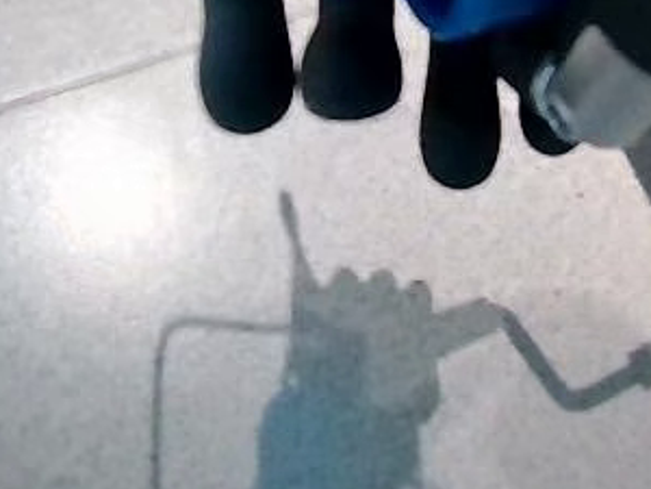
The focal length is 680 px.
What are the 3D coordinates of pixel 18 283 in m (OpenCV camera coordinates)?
(-0.156, 0.019, 0.384)

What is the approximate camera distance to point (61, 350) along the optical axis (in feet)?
1.244

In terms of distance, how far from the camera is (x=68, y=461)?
369mm

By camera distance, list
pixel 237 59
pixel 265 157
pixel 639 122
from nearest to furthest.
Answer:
pixel 639 122
pixel 237 59
pixel 265 157

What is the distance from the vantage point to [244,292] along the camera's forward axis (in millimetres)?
393

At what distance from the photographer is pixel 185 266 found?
15.47 inches

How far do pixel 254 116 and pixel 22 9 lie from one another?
1.147 feet

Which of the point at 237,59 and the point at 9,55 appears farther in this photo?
the point at 9,55

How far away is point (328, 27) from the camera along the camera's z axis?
0.127 m

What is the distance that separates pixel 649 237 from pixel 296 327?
0.777 feet

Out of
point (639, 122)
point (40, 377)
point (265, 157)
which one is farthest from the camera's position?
point (265, 157)

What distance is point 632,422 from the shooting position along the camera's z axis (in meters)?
0.395

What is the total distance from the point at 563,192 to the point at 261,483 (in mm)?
248

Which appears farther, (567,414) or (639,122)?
(567,414)

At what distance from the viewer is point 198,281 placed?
1.286ft

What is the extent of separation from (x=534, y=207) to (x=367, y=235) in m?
0.111

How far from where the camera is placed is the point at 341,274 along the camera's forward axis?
39.9 centimetres

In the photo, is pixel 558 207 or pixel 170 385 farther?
pixel 558 207

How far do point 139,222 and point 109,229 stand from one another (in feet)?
0.051

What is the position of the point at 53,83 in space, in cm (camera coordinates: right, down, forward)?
(-15.1, -9.2, 40.7)

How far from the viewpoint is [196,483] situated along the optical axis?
0.372 metres

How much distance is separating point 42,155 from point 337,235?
0.165 meters

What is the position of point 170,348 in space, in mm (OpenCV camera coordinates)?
(-81, 54, 384)
